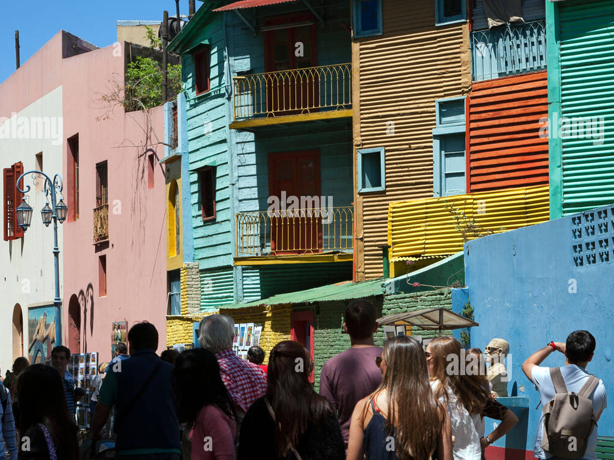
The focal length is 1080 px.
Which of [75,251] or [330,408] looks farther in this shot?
[75,251]

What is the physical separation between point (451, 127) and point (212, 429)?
676 inches

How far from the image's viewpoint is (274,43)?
1033 inches

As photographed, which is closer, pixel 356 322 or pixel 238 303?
pixel 356 322

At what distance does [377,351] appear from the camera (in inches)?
276

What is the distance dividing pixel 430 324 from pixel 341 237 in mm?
10045

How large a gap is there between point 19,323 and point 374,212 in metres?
19.3

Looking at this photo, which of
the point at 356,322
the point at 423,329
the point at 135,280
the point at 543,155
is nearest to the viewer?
the point at 356,322

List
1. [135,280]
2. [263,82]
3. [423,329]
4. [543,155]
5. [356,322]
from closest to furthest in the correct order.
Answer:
[356,322]
[423,329]
[543,155]
[263,82]
[135,280]

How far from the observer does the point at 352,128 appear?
24818mm

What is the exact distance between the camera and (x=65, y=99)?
3510 cm

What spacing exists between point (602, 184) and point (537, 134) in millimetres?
2798

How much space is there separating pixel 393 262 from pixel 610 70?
6.16m

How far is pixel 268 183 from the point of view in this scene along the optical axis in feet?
86.1

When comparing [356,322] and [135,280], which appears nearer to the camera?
[356,322]

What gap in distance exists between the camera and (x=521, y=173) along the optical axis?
21191 mm

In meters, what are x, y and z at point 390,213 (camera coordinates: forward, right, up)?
(22.62, 1.76, 0.34)

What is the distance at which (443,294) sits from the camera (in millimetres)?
18463

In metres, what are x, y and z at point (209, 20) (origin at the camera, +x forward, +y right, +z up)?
(27.51, -2.49, 5.33)

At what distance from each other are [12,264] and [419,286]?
22.7 m

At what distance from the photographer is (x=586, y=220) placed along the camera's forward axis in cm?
1294

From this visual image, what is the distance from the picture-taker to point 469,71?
73.8ft

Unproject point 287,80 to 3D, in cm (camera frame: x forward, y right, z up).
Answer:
(2571, -46, 356)
